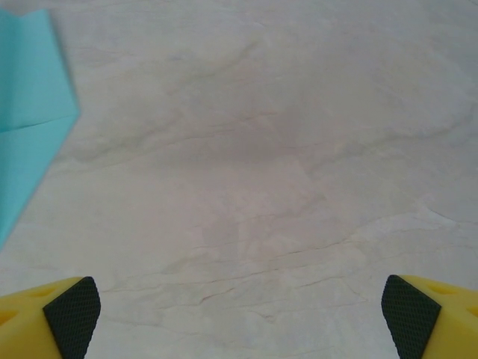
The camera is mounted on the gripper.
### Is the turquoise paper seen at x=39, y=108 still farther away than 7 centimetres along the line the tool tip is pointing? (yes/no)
Yes.

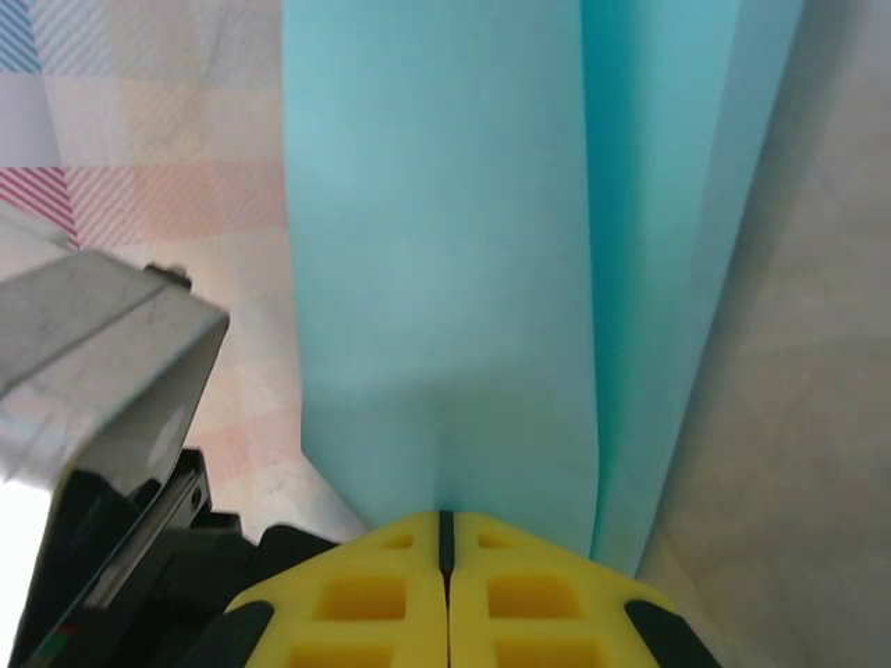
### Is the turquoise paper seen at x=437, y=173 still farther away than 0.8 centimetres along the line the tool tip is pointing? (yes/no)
Yes.

